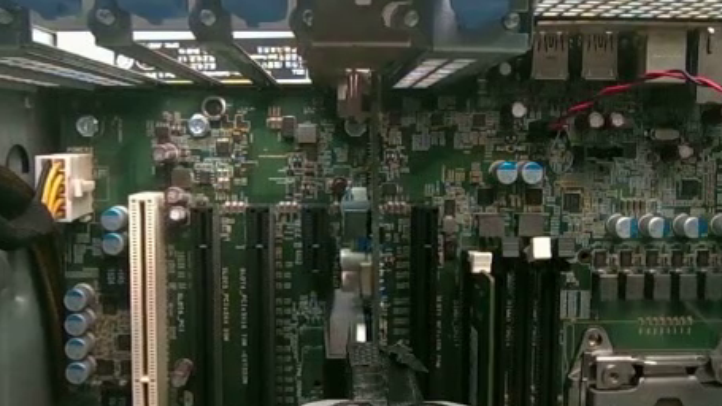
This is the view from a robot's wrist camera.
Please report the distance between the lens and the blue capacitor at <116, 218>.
Looks like 22.8 cm.
